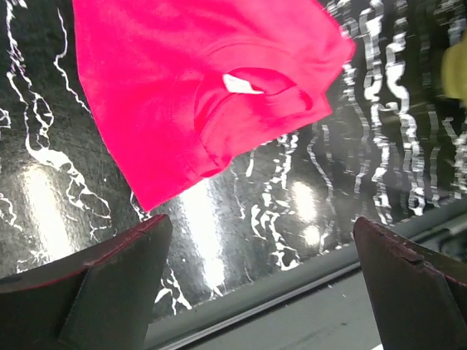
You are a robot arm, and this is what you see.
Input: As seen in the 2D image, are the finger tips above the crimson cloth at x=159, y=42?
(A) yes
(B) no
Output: B
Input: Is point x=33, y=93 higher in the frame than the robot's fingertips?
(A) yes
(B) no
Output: A
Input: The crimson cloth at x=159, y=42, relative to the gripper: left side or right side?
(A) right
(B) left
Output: B
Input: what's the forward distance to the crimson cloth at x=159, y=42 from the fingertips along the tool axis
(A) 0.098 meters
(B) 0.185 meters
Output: B
